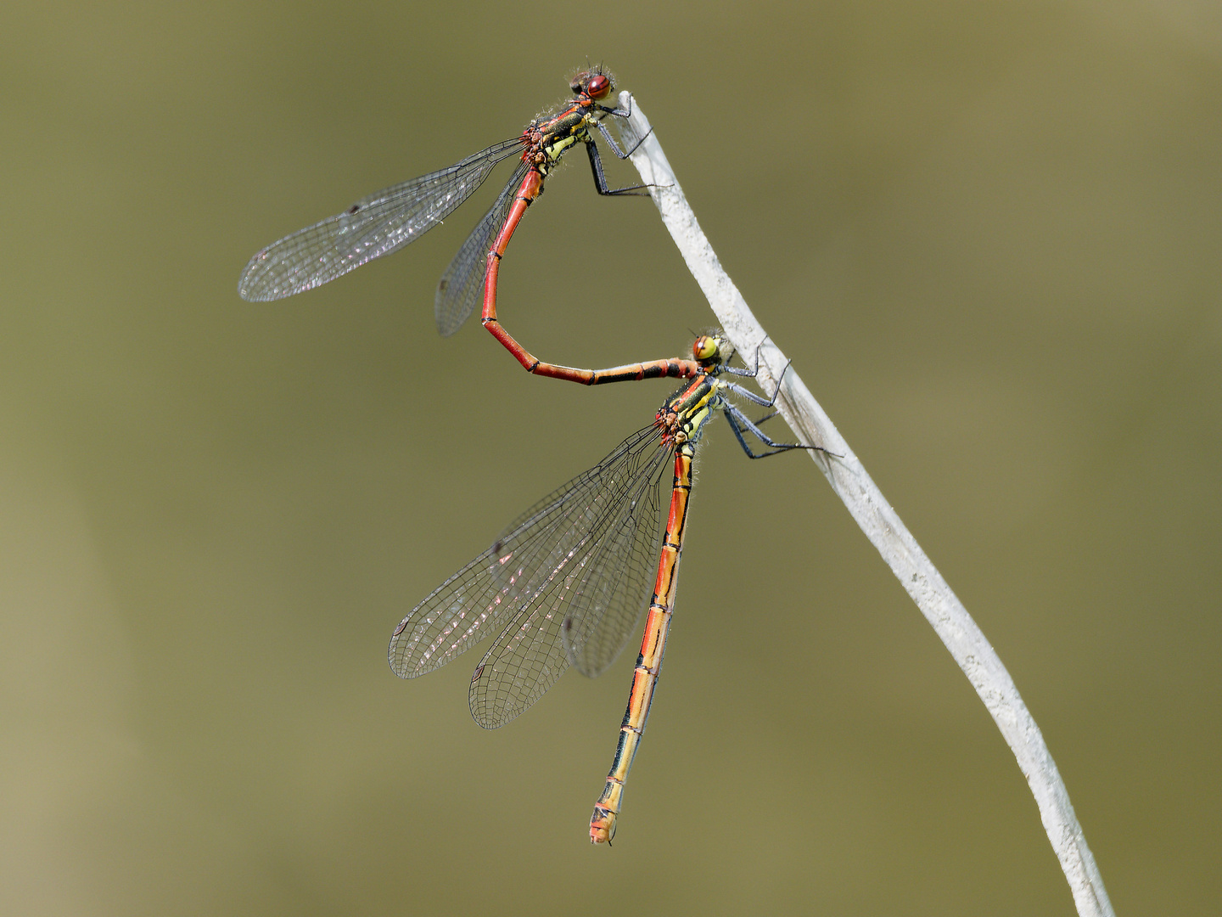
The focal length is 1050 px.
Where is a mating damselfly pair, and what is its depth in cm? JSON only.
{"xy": [580, 521], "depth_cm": 7.0}
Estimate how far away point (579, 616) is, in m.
0.070
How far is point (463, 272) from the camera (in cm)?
7.1
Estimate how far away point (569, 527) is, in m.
0.070
